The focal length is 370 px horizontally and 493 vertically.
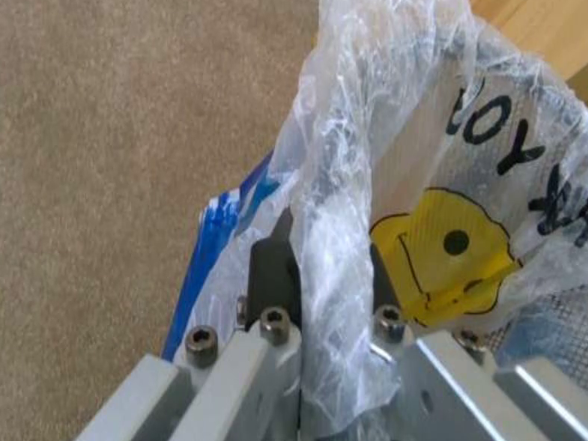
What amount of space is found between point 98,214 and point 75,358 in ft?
0.427

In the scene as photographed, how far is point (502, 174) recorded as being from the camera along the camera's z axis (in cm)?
19.4

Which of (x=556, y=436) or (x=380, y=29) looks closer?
(x=556, y=436)

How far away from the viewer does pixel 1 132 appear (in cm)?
40.6

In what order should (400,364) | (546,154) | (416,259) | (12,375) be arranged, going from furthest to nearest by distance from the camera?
(12,375) > (416,259) > (546,154) > (400,364)

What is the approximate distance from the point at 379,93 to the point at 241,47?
535mm

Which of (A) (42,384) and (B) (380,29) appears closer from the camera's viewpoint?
(B) (380,29)

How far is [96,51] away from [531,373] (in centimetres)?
56.9

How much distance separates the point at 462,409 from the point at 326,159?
67mm

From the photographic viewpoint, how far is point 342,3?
0.143m

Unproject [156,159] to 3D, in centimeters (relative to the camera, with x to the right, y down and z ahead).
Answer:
(-18.7, -6.2, 48.6)

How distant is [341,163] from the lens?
0.118 m

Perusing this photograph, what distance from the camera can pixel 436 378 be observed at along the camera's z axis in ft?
0.265

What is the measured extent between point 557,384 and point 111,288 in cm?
42.6

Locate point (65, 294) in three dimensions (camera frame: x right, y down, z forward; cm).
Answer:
(-25.3, 6.1, 38.4)

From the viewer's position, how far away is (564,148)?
180 mm

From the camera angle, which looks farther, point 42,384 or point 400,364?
point 42,384

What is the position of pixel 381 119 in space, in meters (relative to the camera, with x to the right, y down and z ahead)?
(0.034, -0.030, 0.147)

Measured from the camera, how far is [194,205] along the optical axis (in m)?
0.489

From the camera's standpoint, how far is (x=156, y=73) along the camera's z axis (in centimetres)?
53.0

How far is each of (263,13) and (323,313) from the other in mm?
658

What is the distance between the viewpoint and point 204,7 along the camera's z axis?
61.7cm

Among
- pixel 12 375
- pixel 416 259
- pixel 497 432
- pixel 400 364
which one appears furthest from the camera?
pixel 12 375
